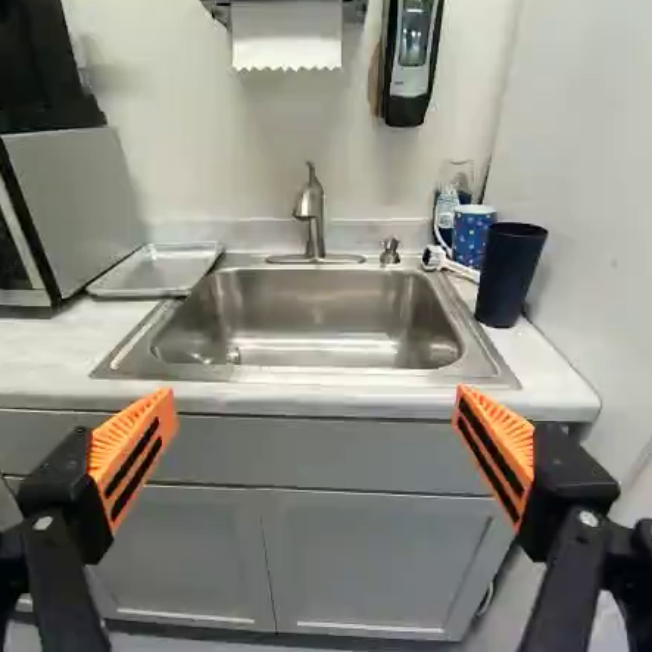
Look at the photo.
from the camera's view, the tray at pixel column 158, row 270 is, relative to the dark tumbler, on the left.
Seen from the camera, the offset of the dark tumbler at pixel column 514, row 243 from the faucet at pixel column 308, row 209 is 32.4 cm to the right, 9.1 cm down and 12.9 cm back.
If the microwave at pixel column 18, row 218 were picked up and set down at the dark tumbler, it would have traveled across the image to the right.
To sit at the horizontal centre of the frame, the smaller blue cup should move left.
